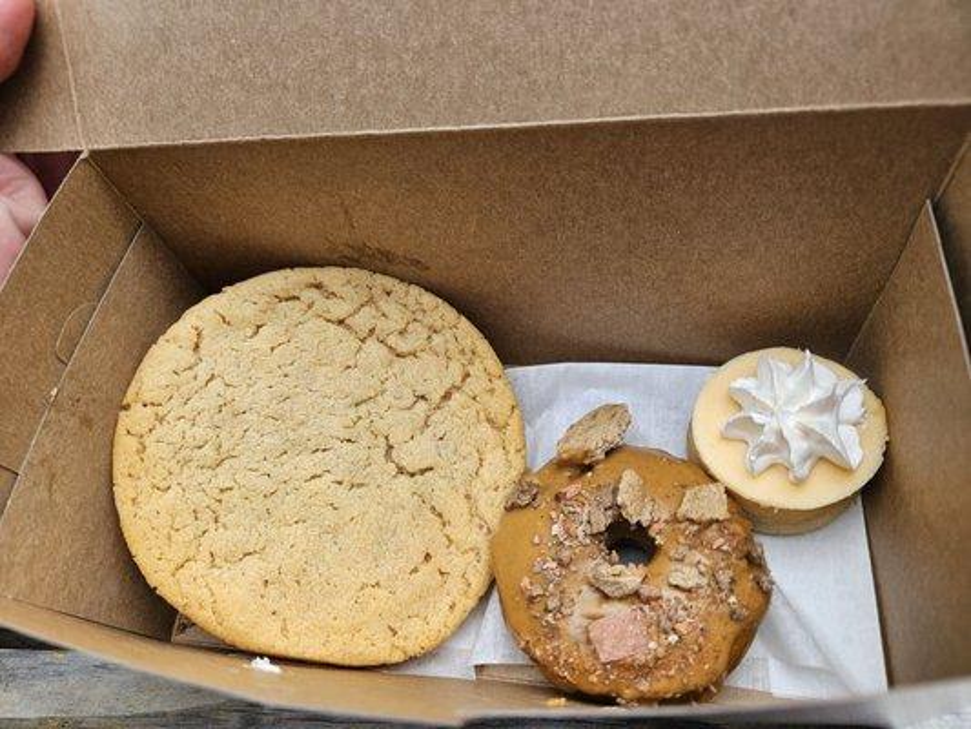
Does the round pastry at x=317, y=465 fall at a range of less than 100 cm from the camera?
yes
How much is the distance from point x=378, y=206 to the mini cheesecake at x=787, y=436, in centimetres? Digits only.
14.1
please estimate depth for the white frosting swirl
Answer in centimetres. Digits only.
47.0
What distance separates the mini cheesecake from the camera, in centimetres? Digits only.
46.8
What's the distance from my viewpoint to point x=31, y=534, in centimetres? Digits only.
45.8
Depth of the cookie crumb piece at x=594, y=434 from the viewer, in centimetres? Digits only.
48.4
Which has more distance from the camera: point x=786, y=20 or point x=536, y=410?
point x=536, y=410
